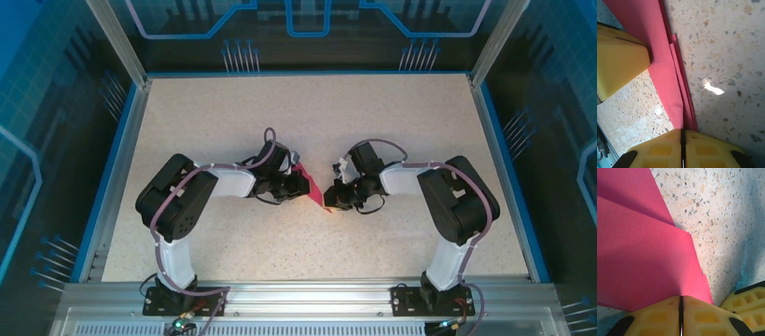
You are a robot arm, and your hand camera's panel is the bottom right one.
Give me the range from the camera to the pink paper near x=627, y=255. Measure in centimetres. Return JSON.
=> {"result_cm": 6.1}
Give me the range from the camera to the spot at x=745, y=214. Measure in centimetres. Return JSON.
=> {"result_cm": 13.9}
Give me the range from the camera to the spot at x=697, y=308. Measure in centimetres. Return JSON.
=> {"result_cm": 7.1}
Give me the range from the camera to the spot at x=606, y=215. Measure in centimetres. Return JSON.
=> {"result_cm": 5.2}
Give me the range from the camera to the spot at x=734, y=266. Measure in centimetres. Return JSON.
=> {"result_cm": 14.5}
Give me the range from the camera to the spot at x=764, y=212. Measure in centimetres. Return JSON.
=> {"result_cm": 17.7}
